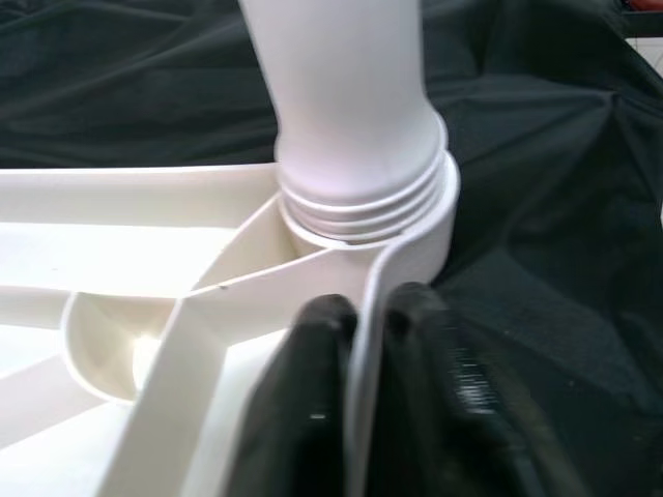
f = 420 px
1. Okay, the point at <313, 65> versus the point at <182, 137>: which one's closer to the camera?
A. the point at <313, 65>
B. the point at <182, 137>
A. the point at <313, 65>
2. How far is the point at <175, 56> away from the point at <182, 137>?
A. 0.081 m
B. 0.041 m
A. 0.081 m
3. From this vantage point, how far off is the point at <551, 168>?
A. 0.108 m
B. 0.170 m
B. 0.170 m
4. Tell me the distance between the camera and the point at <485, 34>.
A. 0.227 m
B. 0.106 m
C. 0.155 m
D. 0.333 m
A. 0.227 m
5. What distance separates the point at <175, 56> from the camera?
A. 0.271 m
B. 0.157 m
A. 0.271 m
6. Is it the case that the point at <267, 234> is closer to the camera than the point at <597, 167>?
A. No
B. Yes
B. Yes
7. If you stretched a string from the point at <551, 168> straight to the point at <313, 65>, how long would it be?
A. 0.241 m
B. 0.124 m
B. 0.124 m
